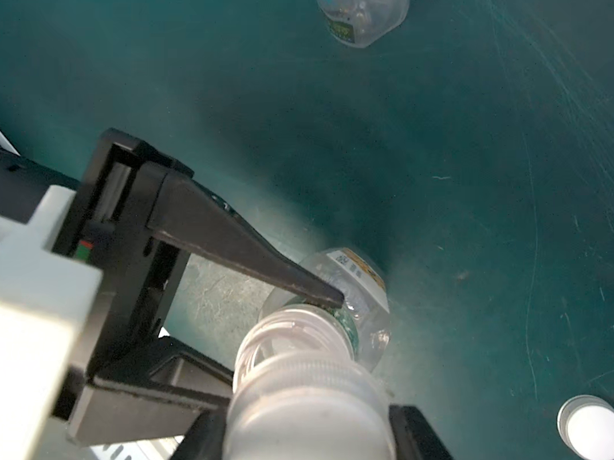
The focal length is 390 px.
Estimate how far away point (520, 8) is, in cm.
30.3
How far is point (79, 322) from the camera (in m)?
0.064
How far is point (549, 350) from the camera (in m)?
0.291
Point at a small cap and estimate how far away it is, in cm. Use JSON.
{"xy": [591, 425], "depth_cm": 27.5}
